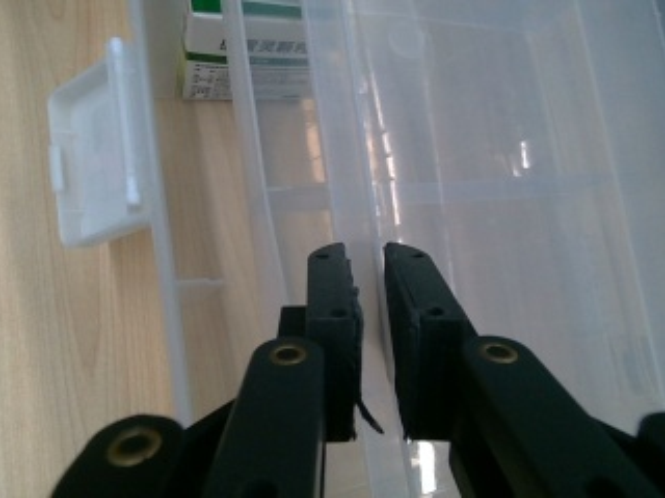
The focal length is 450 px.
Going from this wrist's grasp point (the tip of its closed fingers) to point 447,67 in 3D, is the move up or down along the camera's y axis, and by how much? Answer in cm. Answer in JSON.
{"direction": "up", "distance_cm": 8.5}

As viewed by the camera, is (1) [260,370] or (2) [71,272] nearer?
(1) [260,370]

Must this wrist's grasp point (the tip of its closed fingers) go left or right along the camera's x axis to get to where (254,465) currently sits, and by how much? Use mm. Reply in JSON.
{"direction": "left", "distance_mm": 16}

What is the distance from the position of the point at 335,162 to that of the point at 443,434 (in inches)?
3.36

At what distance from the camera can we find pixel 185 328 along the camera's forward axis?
24.4 centimetres

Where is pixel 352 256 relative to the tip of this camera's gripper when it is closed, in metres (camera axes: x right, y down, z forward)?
(-0.002, -0.004, 0.010)

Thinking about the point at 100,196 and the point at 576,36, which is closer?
the point at 100,196

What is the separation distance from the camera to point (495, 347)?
0.236ft

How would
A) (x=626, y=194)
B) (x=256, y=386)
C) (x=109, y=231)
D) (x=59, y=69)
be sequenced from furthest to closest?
(x=59, y=69)
(x=626, y=194)
(x=109, y=231)
(x=256, y=386)

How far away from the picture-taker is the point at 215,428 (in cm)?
6.5

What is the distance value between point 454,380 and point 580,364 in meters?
0.157

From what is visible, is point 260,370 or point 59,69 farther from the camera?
point 59,69

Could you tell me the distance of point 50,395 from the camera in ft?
0.704

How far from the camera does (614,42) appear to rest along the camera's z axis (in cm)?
21.8

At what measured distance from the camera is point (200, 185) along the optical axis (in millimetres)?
261

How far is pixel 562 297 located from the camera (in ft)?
0.658

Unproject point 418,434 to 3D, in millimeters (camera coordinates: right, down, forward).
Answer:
(15, 33, 80)

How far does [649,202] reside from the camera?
216mm

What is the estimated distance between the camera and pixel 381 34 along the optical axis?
185 mm

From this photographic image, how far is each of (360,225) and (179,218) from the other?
0.156 m

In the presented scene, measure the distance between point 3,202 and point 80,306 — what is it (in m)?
0.064

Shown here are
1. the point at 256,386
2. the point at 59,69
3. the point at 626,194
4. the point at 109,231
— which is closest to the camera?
the point at 256,386

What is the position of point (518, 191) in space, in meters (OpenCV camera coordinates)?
(0.082, -0.025, 0.199)

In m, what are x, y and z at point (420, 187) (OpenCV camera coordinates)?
(0.036, -0.025, 0.185)

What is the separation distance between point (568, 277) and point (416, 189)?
0.082 metres

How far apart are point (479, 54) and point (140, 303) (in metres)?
0.206

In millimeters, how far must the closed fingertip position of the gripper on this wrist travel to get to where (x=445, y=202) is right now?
89
